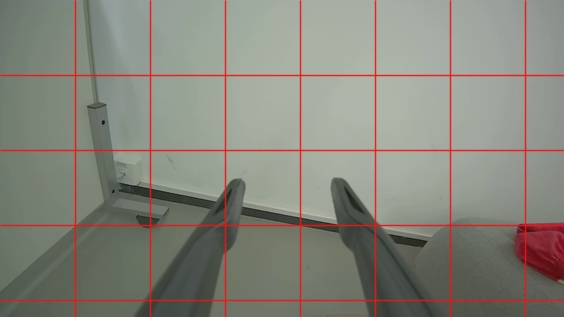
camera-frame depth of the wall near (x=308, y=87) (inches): 25.8
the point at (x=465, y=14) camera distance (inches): 22.2
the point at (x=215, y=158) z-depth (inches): 29.7
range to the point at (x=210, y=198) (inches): 32.0
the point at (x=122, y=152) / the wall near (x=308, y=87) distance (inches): 26.8
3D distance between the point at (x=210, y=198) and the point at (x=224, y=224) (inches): 30.8
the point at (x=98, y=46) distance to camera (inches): 24.1
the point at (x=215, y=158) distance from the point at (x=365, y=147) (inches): 20.3
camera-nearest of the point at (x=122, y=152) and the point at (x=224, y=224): point at (x=224, y=224)
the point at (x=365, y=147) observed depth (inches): 28.7
